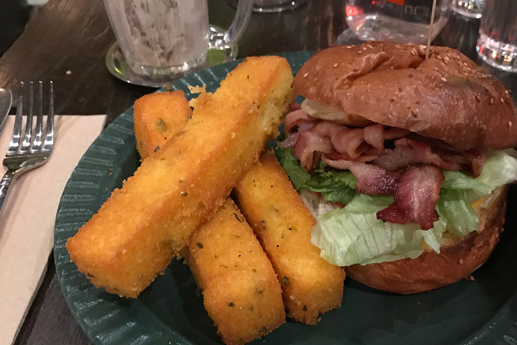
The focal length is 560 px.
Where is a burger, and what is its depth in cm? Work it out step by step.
Position in the image: (402, 160)
Edge pixels: (354, 46), (452, 281)
Size in the image = sqrt((452 - 354)^2 + (281 - 46)^2) = 255 px
Actual size: about 12.2 cm
Distance = focal length * actual size / size in the image = 560 * 12.2 / 255 = 26.8 cm
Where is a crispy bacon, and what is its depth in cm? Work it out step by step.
Position in the image: (383, 161)
Edge pixels: (286, 136), (477, 174)
Size in the image = sqrt((477 - 286)^2 + (174 - 136)^2) = 195 px
Actual size: about 9.3 cm
Distance = focal length * actual size / size in the image = 560 * 9.3 / 195 = 26.7 cm
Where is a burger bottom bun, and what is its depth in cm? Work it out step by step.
Position in the image: (444, 261)
Edge pixels: (375, 288), (503, 224)
Size in the image = sqrt((503 - 375)^2 + (288 - 224)^2) = 143 px
Actual size: about 7.0 cm
Distance = focal length * actual size / size in the image = 560 * 7.0 / 143 = 27.4 cm
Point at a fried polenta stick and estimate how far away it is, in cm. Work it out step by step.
Position in the image: (218, 245)
Edge pixels: (149, 93), (261, 335)
Size in the image = sqrt((261 - 149)^2 + (335 - 93)^2) = 267 px
Actual size: about 12.1 cm
Distance = focal length * actual size / size in the image = 560 * 12.1 / 267 = 25.4 cm
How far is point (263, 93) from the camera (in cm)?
28.6
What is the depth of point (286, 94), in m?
0.299
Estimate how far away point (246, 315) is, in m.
0.248
